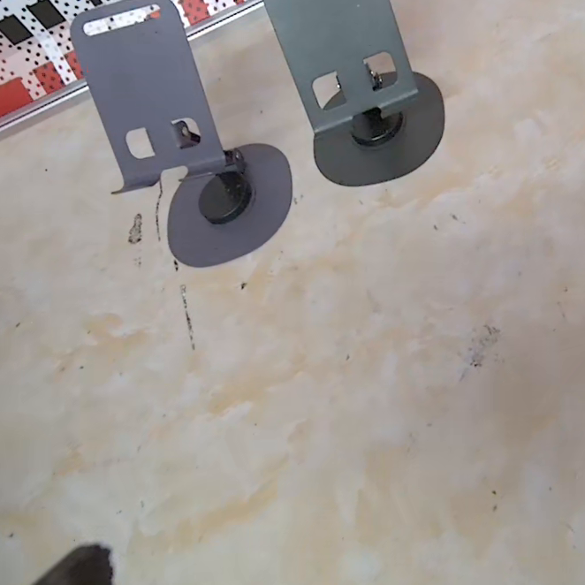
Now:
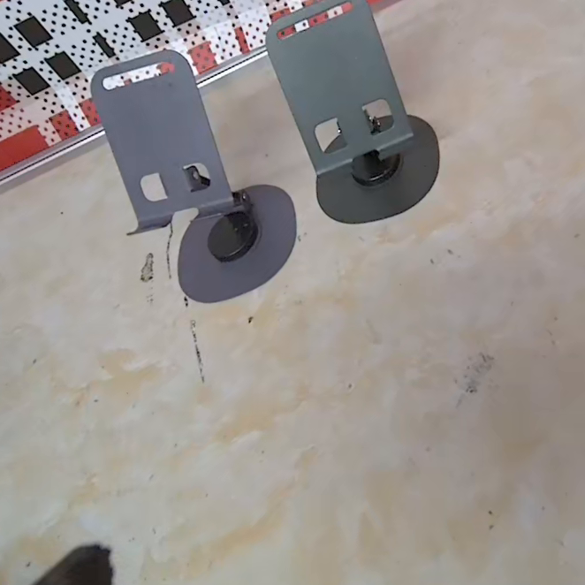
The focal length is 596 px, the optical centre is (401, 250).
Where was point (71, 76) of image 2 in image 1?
[55, 25]
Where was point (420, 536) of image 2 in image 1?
[419, 515]
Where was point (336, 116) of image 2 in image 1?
[335, 69]
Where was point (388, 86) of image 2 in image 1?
[392, 38]
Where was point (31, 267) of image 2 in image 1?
[14, 226]
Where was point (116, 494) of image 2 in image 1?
[102, 465]
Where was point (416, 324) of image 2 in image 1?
[418, 293]
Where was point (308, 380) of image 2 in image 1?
[304, 350]
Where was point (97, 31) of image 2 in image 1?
out of view
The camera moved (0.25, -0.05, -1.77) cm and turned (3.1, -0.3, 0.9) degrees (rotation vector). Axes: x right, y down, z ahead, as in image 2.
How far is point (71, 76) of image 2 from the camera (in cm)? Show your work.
Match in image 1: (55, 25)
Lens distortion: small, but non-square pixels can throw off triangulation
Depth ≈ 52.0 cm
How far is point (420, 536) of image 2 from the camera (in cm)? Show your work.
Match in image 1: (419, 515)
Lens distortion: small, but non-square pixels can throw off triangulation
Depth ≈ 25.7 cm
